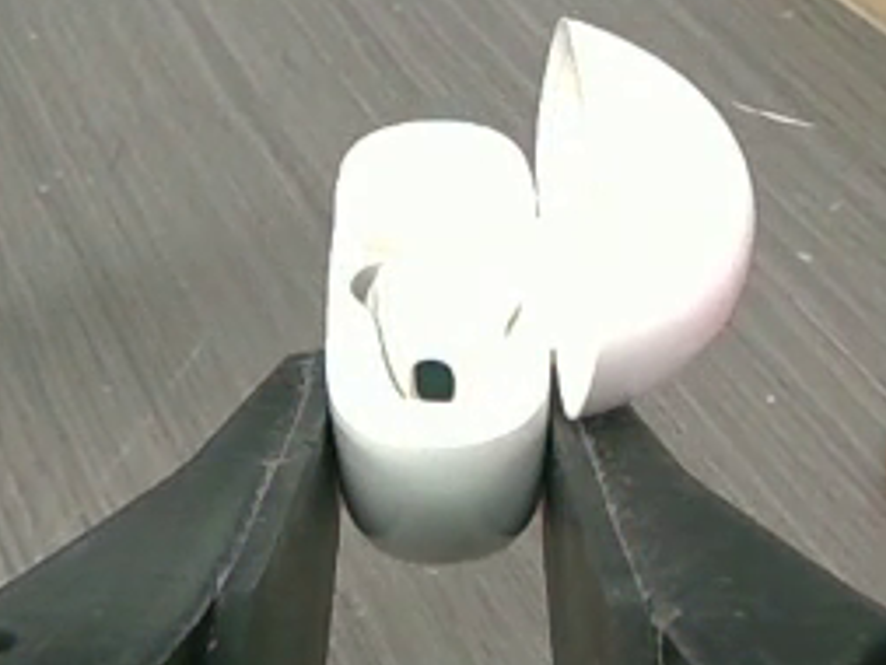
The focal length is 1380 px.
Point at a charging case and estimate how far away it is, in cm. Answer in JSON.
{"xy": [492, 281], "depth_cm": 12.8}
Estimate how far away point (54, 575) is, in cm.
8.8
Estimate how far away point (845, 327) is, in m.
0.366
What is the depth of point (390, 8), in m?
0.457
